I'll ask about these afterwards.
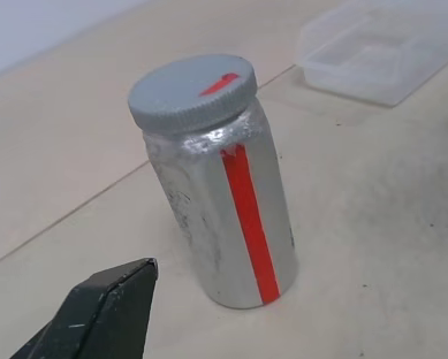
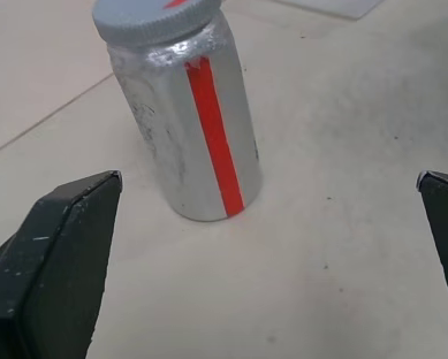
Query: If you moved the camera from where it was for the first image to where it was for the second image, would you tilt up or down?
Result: Down
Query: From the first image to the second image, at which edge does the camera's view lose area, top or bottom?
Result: Top
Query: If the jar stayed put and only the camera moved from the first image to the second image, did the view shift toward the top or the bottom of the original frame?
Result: The bottom
